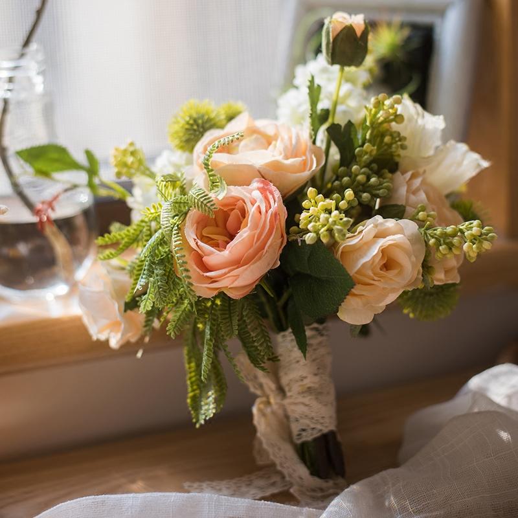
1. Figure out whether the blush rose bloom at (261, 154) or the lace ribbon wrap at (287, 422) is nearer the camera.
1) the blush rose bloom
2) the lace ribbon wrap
1
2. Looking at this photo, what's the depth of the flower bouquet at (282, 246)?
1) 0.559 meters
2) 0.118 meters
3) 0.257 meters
1
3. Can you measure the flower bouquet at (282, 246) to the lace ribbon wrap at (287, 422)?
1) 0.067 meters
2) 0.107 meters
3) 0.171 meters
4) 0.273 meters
3
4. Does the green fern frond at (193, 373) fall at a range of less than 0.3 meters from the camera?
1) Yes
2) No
2
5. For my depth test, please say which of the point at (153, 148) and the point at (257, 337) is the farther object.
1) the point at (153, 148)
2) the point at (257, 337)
1
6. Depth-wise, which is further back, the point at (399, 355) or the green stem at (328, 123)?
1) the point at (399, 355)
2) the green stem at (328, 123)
1
